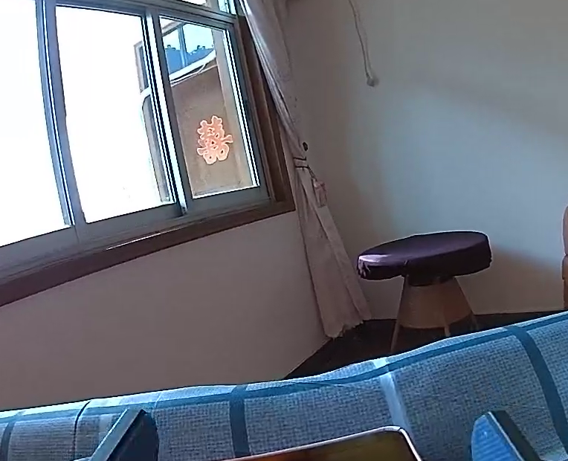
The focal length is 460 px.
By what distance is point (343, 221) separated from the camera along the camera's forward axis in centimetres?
260.9

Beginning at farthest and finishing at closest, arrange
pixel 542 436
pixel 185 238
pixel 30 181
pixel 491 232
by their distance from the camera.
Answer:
1. pixel 491 232
2. pixel 185 238
3. pixel 30 181
4. pixel 542 436

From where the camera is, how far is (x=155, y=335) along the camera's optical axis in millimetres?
1531

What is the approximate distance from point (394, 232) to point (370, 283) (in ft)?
1.040

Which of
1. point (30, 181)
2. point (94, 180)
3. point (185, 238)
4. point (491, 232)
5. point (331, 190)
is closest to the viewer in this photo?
point (30, 181)

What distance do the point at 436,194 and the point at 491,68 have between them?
75.4 centimetres

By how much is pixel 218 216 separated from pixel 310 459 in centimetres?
171.7

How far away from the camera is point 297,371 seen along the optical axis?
217.6 cm

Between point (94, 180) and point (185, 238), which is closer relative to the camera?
point (94, 180)

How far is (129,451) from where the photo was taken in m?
0.090

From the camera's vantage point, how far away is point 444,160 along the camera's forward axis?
2.299m

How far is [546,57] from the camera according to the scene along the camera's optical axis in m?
1.924

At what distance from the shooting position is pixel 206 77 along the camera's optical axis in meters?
2.149

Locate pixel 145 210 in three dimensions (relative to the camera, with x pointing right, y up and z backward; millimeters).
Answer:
(-523, 85, -1675)

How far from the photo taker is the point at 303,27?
2539mm

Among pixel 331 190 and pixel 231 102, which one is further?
pixel 331 190

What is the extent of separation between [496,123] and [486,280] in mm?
846

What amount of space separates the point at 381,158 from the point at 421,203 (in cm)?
33.0

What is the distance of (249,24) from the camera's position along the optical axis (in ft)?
7.173

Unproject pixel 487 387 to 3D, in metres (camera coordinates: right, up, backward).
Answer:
(0.134, -0.100, -0.266)

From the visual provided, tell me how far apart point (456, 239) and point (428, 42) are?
3.553 ft

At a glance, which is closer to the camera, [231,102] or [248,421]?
[248,421]

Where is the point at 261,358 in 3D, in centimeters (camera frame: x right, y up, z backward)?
(-10.5, -56.8, -199.0)
